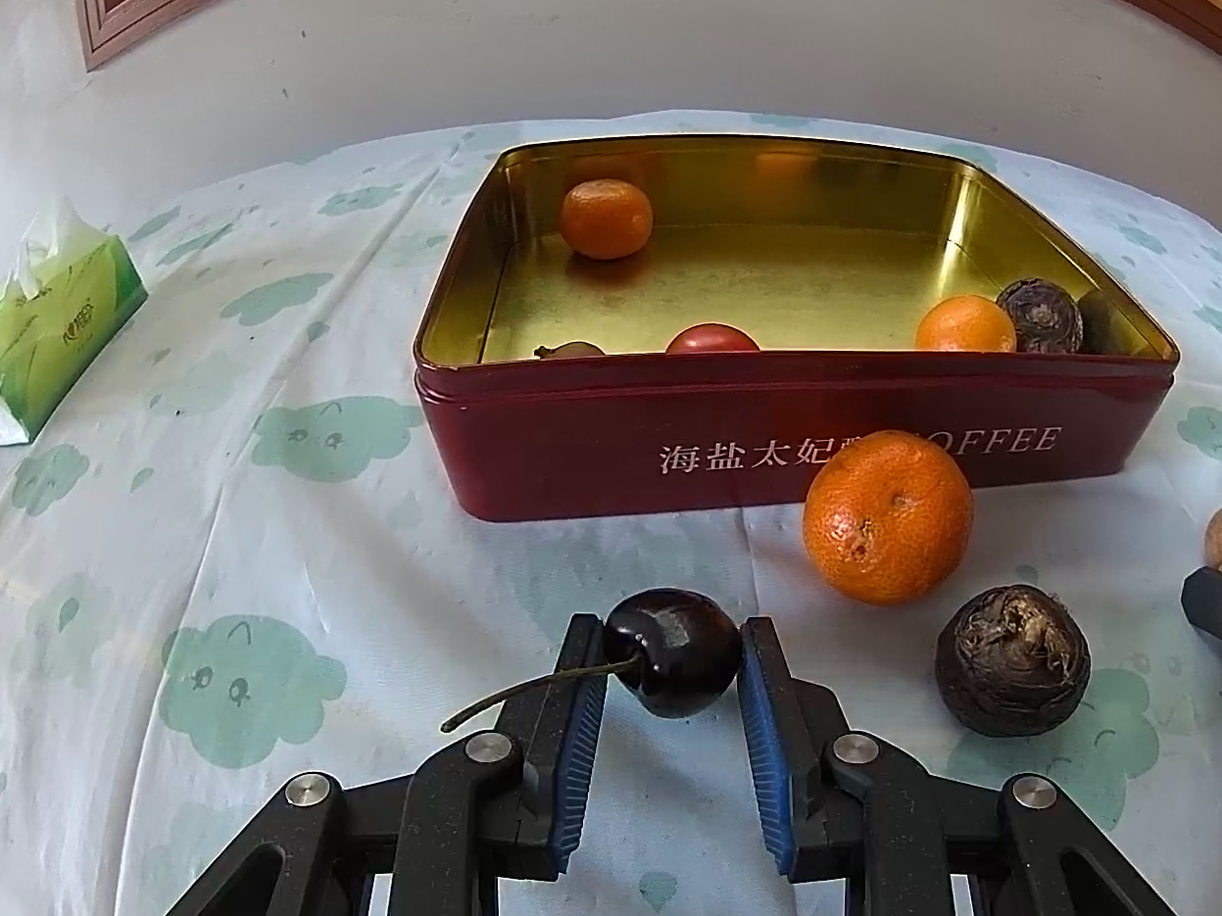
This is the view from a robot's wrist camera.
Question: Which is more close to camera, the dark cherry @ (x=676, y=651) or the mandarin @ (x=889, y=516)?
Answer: The dark cherry.

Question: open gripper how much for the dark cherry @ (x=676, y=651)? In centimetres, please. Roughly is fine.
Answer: 2 cm.

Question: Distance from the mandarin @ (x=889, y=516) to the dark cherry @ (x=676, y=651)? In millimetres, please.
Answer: 56 mm.

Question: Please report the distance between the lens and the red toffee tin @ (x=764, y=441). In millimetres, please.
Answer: 147 mm.

